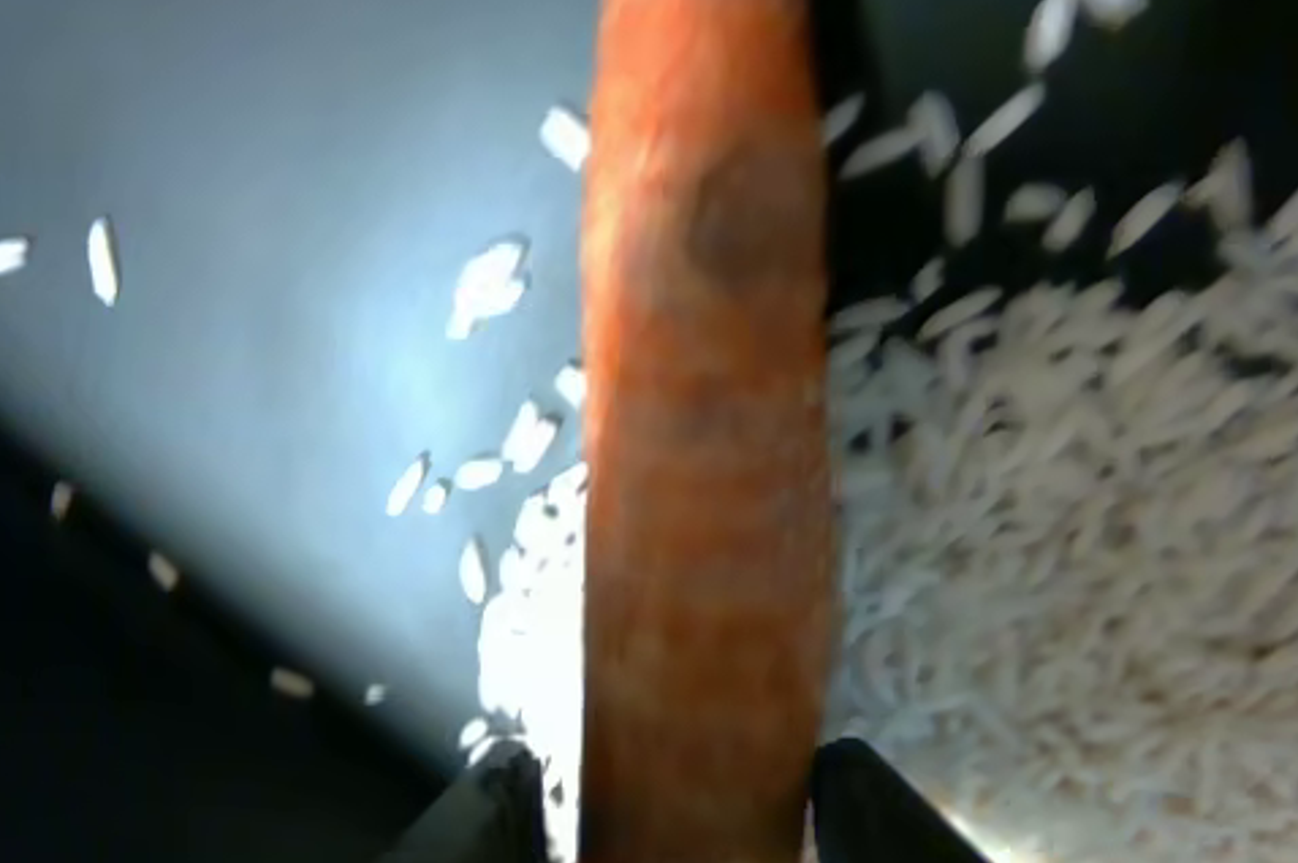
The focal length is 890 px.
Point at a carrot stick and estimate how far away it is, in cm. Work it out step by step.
Position in the image: (704, 473)
Edge pixels: (588, 471), (830, 473)
Size in pixels = √((830 - 588)² + (473 - 471)²) = 242 px
True size ≈ 2.1 cm
Distance from the camera = focal length · true size / size in pixels = 890 · 2.1 / 242 = 7.7 cm
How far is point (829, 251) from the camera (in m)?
0.080
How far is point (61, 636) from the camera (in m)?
0.110
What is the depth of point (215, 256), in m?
0.091
